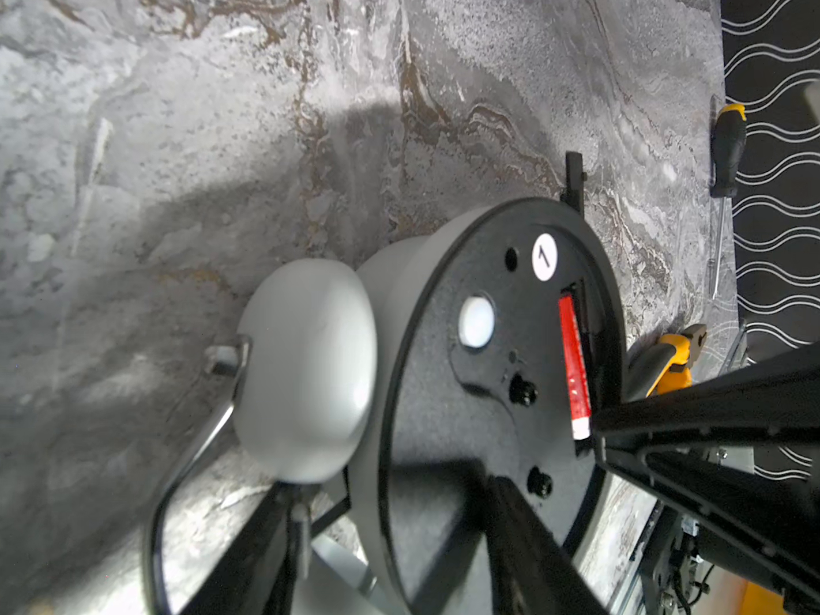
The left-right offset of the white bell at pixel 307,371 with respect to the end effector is 17 mm left.
